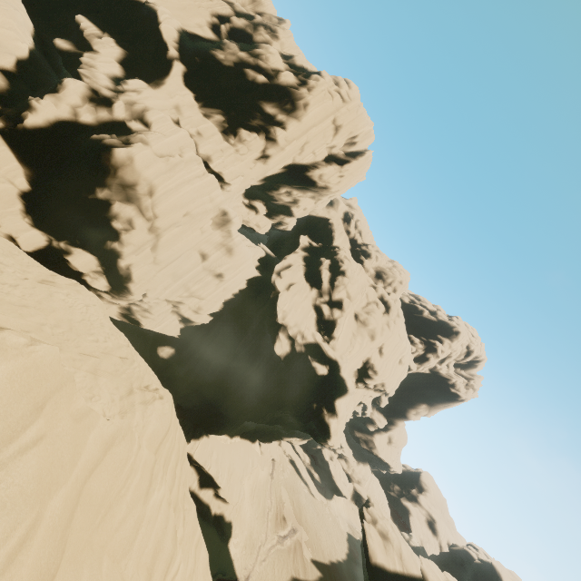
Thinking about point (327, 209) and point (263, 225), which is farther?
point (327, 209)

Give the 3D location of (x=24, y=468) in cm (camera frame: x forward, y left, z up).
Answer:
(389, 357, -239)

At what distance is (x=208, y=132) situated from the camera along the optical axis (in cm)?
2764

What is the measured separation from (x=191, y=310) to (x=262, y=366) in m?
10.4

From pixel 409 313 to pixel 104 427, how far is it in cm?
6154

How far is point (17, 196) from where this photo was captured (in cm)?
2266

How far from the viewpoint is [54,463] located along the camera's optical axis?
184 inches

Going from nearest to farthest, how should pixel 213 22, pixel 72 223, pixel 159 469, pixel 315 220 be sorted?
pixel 159 469 < pixel 72 223 < pixel 213 22 < pixel 315 220

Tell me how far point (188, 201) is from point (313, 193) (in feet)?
66.8

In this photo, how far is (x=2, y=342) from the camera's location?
13.3ft

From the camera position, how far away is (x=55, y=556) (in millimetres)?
4434

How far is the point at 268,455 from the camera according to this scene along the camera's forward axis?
1994 inches

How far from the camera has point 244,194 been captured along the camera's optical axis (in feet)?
135

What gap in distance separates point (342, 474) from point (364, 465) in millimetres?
15349

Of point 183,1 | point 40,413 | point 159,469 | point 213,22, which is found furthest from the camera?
point 213,22

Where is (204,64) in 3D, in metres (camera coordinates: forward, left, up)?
(28.31, 8.36, 21.99)

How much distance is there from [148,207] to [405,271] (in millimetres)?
47165

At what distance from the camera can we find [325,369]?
3167 centimetres

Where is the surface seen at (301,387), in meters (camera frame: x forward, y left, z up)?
(32.09, -1.25, -10.68)

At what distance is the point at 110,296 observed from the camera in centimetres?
2638

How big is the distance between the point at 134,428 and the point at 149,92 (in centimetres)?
2736

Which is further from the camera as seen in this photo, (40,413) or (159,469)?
(159,469)

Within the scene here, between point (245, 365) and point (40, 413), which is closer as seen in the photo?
point (40, 413)
